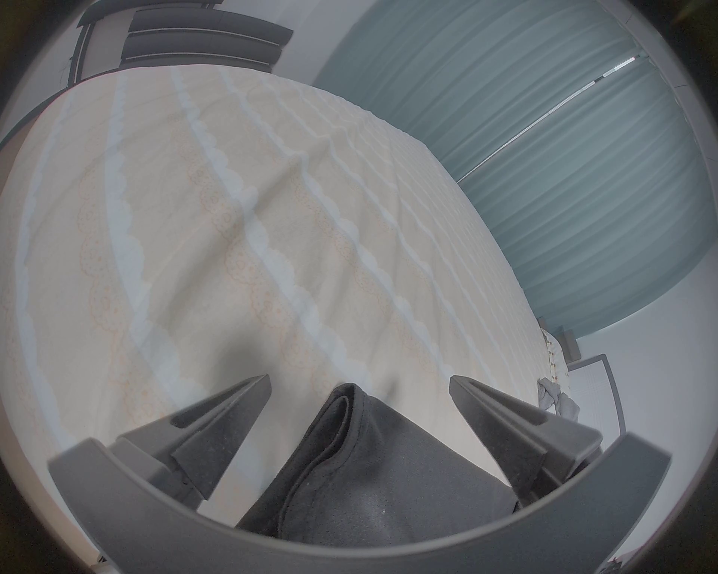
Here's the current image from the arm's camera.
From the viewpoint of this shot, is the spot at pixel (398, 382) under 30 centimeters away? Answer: yes
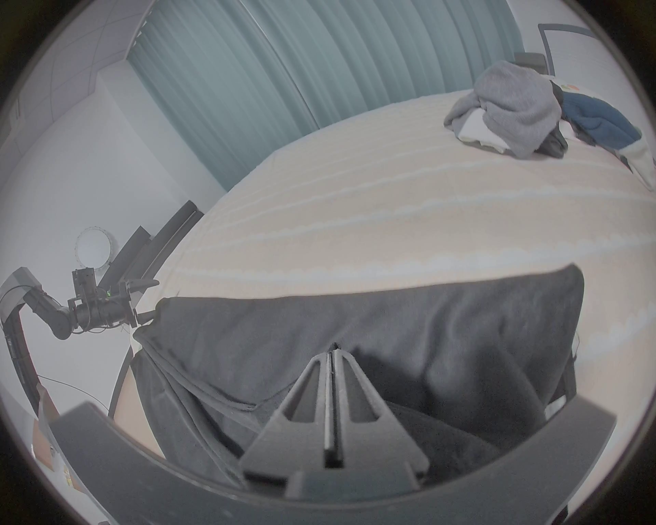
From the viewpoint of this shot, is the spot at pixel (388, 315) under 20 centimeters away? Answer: yes
